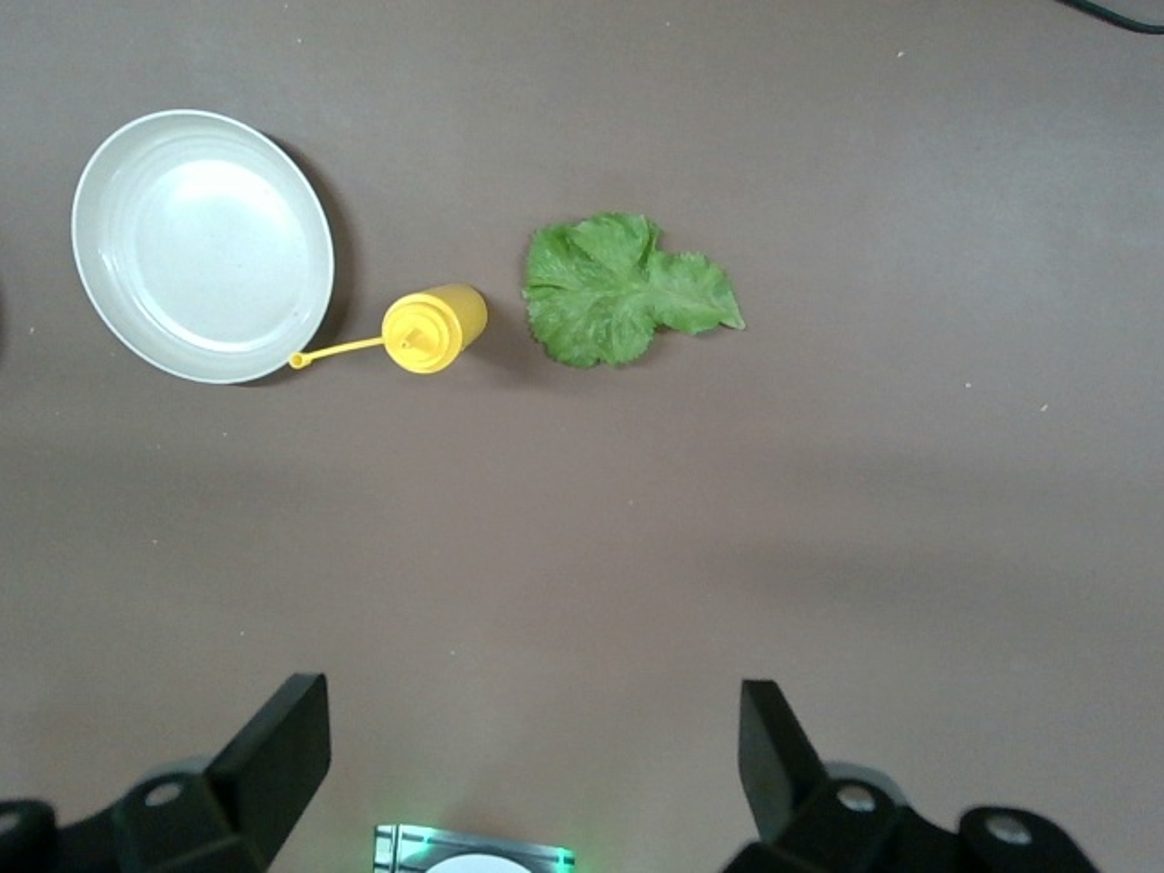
Tell me the width of the leaf in the real world. Use a full sentence.
=> To fit around the leaf, the fingers should spread 5.6 inches.
How far does the leaf at pixel 604,290 sit from the yellow squeeze bottle at pixel 430,326? Use a full sentence.
=> As the crow flies, the yellow squeeze bottle at pixel 430,326 to the leaf at pixel 604,290 is 6.8 inches.
So which is further, the yellow squeeze bottle or the leaf? Use a full sentence.
=> In terms of distance to the camera, between the yellow squeeze bottle and the leaf the larger belongs to the leaf.
